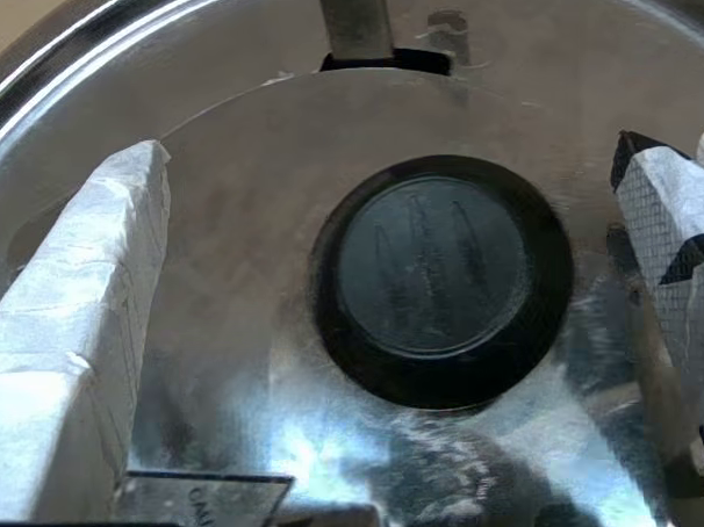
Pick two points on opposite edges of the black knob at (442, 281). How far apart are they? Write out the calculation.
Actual span ≈ 4.3 cm
Edges: (442, 156), (442, 410)
Apparent span = 410 - 156 = 254 px
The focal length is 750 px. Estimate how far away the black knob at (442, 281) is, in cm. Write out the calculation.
Distance from the camera = focal length * actual span / apparent span = 750 * 4.3 / 254 = 12.7 cm
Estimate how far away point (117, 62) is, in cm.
19.8
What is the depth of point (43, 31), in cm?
20.4
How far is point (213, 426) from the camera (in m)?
0.141
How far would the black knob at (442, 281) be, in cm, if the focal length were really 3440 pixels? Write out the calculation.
Distance from the camera = focal length * actual span / apparent span = 3440 * 4.3 / 254 = 58.2 cm
